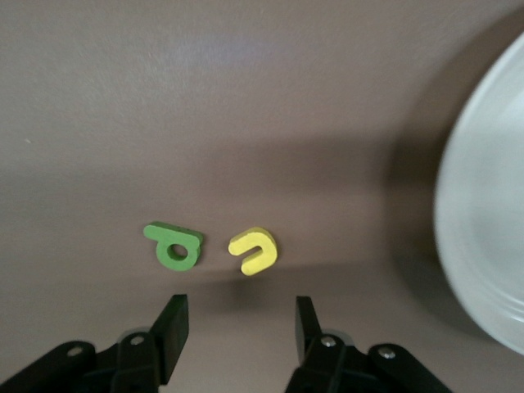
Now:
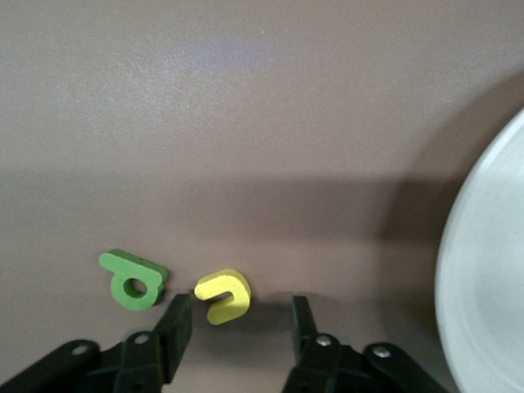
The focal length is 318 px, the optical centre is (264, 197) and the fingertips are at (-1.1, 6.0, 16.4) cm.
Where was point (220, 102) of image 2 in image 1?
[231, 80]
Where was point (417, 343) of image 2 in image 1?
[425, 273]
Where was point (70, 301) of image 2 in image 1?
[122, 270]
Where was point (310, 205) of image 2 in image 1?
[320, 163]
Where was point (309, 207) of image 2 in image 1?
[319, 165]
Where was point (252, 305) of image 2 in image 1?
[280, 255]
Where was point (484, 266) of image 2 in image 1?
[477, 199]
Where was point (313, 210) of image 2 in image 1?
[323, 166]
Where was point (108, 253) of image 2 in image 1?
[150, 225]
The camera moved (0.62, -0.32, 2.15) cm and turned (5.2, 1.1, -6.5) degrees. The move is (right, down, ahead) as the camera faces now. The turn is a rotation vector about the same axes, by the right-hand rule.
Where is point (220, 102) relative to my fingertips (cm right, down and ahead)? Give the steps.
In image 1: (231, 80)
Lens distortion: small
Without the rotation = (231, 80) rotated by (-5.2, -1.1, 6.5) degrees = (237, 108)
Shift in x = 237 - 220 = 17 px
Pixels from centre = 237 - 264 = -27 px
Depth = (focal length * move right - pixels from centre * move ahead) / shift = (318 * 0.62 - (-27) * 2.15) / 17 = (197.16 - (-58.05)) / 17 = 255.21 / 17 = 15.0 cm
Right of the camera = (x - centre x) * depth / focal length = (220 - 264) * 15.0 / 318 = -2.1 cm
Down from the camera = (y - centre y) * depth / focal length = (102 - 197) * 15.0 / 318 = -4.5 cm
Offset = (right, down, depth) - fingertips = (-2.1, -4.5, 15.0) - (-1.1, 6.0, 16.4) = (-1.0, -10.5, -1.4) cm
Would the fingertips close on that exact spot? no
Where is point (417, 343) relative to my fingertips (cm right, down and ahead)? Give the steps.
In image 1: (425, 273)
Lens distortion: small
Without the rotation = (425, 273) rotated by (-5.2, -1.1, 6.5) degrees = (410, 321)
Shift in y = 321 - 343 = -22 px
Pixels from centre = 321 - 197 = 124 px
Depth = (focal length * move down - pixels from centre * move ahead) / shift = (318 * (-0.32) - 124 * 2.15) / (-22) = (-101.76 - 266.6) / (-22) = -368.36 / (-22) = 16.7 cm
Right of the camera = (x - centre x) * depth / focal length = (417 - 264) * 16.7 / 318 = 8.0 cm
Down from the camera = (y - centre y) * depth / focal length = (343 - 197) * 16.7 / 318 = 7.7 cm
Offset = (right, down, depth) - fingertips = (8.0, 7.7, 16.7) - (-1.1, 6.0, 16.4) = (9.1, 1.7, 0.3) cm
Would the fingertips close on that exact spot? no
